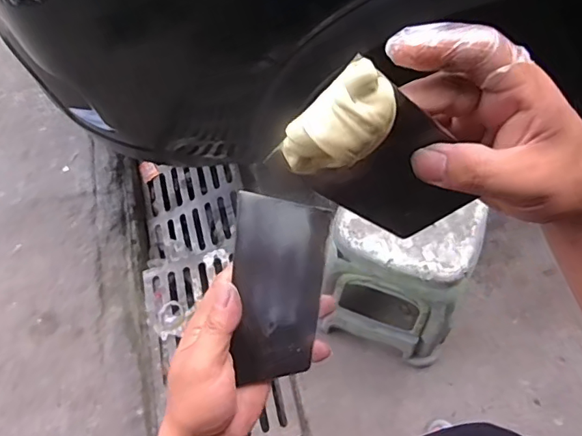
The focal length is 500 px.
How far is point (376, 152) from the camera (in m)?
0.248
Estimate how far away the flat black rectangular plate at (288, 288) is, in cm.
34.9
